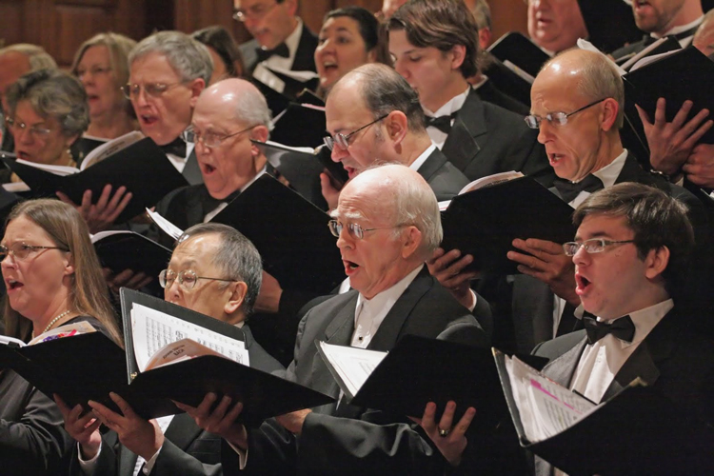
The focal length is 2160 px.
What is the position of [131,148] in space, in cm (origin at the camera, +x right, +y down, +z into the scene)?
(-91, -36, 870)

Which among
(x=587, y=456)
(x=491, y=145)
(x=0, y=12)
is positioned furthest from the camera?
(x=0, y=12)

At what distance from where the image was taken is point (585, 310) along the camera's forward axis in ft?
20.3

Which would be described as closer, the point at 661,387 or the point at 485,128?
the point at 661,387

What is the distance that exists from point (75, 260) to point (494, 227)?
6.57 feet

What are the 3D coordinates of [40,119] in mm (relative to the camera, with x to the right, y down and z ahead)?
(-1560, -584, 10633)

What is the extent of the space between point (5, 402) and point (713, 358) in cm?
278

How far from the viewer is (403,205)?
6.49 m

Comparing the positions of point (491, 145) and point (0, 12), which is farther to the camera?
point (0, 12)

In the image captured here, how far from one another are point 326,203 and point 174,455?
2825 mm

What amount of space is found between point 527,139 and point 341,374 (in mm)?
3186

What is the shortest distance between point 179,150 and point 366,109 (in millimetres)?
2792

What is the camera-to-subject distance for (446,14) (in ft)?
29.0

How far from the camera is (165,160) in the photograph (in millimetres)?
8789

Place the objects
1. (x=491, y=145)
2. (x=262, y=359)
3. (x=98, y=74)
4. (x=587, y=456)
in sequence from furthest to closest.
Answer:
(x=98, y=74)
(x=491, y=145)
(x=262, y=359)
(x=587, y=456)

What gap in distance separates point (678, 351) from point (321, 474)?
42.3 inches

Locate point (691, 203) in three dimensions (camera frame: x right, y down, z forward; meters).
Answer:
(1.01, -0.10, 6.51)

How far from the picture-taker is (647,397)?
14.5 ft

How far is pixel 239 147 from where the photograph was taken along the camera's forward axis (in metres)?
9.27

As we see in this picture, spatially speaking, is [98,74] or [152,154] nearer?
[152,154]

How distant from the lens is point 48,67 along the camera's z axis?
1205 cm

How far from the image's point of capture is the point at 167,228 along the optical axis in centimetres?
773

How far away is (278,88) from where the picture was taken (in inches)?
469
